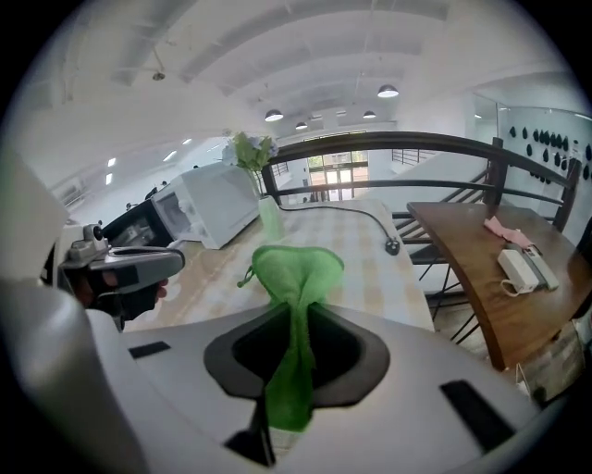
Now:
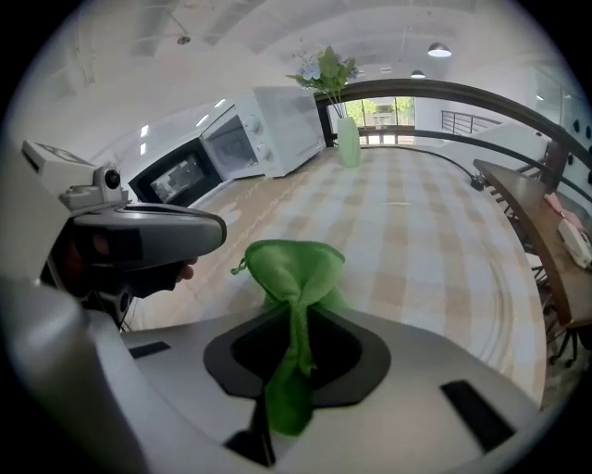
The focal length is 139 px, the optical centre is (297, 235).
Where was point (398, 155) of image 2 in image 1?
[323, 219]
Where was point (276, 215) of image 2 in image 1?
[203, 297]
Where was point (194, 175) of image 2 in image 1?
[147, 233]
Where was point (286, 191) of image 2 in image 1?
[217, 267]
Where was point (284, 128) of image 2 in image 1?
[215, 206]
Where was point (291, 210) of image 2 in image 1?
[214, 294]
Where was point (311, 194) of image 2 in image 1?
[233, 276]
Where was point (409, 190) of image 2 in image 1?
hidden
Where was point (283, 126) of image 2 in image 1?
[214, 204]
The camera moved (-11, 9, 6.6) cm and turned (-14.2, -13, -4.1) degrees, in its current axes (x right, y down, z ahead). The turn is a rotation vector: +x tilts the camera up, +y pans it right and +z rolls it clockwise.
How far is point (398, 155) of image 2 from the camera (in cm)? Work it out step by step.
In image 1: (323, 219)
Lens distortion: too large to triangulate
Depth ≈ 33.5 cm
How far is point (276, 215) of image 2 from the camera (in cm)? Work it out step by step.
In image 1: (203, 297)
Lens distortion: too large to triangulate
Depth ≈ 26.6 cm
